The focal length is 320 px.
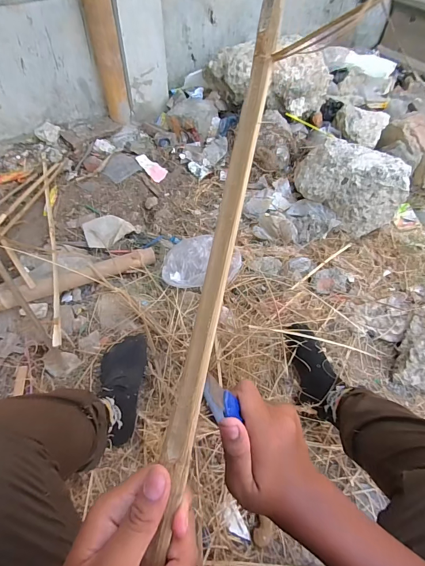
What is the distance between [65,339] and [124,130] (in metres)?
0.881

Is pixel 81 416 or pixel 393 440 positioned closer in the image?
pixel 393 440

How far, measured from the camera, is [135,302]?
34.47 inches

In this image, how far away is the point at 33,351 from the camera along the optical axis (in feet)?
2.636

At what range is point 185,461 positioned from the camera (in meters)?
0.217

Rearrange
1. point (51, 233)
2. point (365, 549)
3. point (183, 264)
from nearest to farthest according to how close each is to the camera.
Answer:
1. point (365, 549)
2. point (183, 264)
3. point (51, 233)

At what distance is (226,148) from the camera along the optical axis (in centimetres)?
125.3

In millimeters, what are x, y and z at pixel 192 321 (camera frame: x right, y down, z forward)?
(-52, 100, 851)

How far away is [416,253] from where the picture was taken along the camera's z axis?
104.1 cm

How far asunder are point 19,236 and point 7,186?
0.266 metres

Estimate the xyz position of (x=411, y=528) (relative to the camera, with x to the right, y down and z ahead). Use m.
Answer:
(0.211, 0.261, 0.344)

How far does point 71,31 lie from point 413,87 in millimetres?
1458

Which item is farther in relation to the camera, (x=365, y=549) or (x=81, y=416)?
(x=81, y=416)

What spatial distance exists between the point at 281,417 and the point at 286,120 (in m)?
1.199

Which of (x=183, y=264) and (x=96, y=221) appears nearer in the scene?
(x=183, y=264)

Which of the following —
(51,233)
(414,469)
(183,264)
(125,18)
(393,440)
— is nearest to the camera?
(414,469)

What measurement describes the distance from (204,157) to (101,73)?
0.485 m

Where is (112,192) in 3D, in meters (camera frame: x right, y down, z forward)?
(-0.355, -0.322, 1.152)

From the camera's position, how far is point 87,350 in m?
0.820

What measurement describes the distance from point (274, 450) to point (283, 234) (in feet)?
2.743

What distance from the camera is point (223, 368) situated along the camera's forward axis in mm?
763

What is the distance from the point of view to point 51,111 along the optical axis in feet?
4.073

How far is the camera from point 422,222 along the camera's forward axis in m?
1.119
